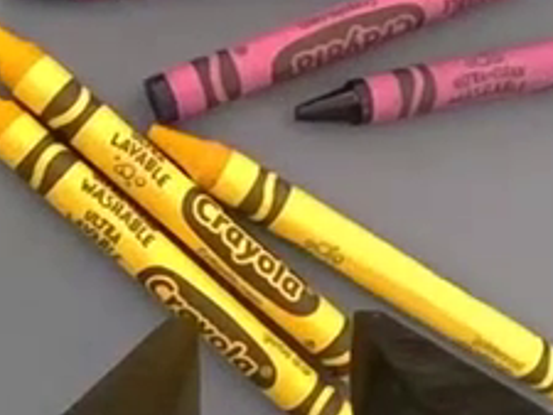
Tell me how far into the scene pixel (278,234) sits, measured from the camera. 13.9 cm
What's the distance from my viewpoint to pixel (478,60)? 14.6 cm
Let me know the depth of pixel (251,155). 14.0 cm
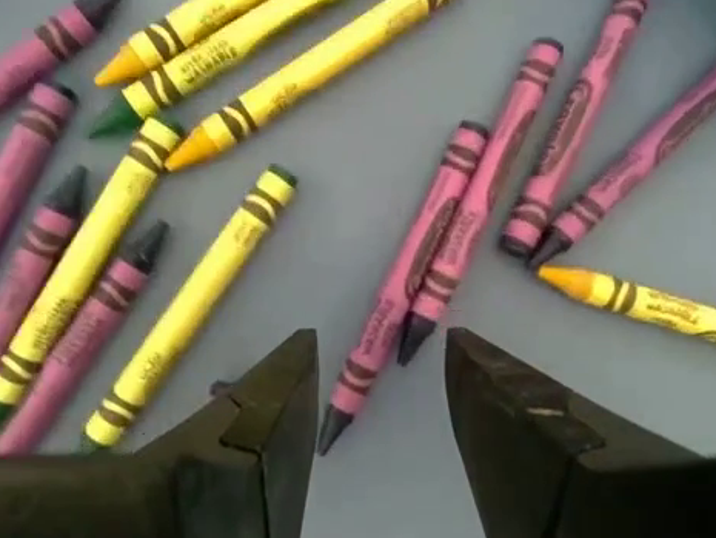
Tell me how far into the scene pixel (495,315) sits, measured from the camera. 13.3 cm
What's the distance from my viewpoint to pixel (310,514)? 12.7 cm
Let me know the depth of pixel (399,48). 13.3 cm
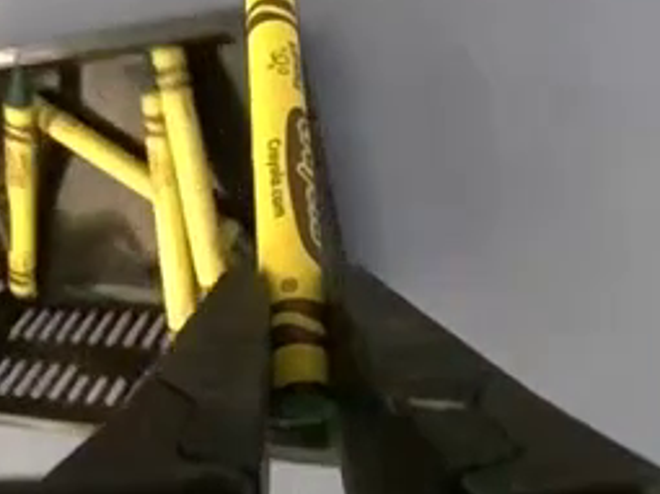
Tell me how far into the scene pixel (604,252) sits, measured from the camera. 21.5 cm
What's the distance from my viewpoint to pixel (205,487)? 3.7 cm
Let me know the depth of pixel (29,259). 27.4 cm
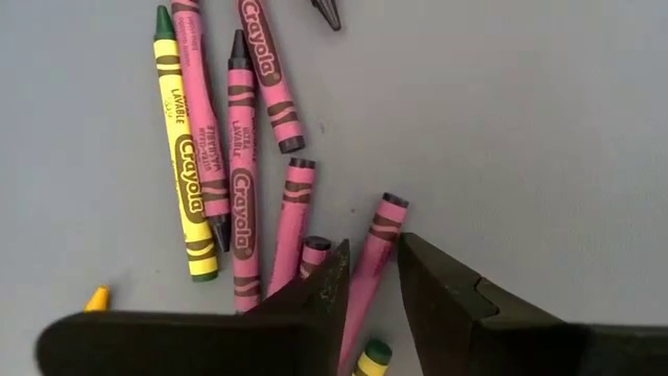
Tell me how far into the scene pixel (337,79) sits, measured from the camera. 10.6 cm
What's the distance from my viewpoint to pixel (374,23)? 10.3 cm
Let me know the depth of pixel (346,288). 8.0 cm
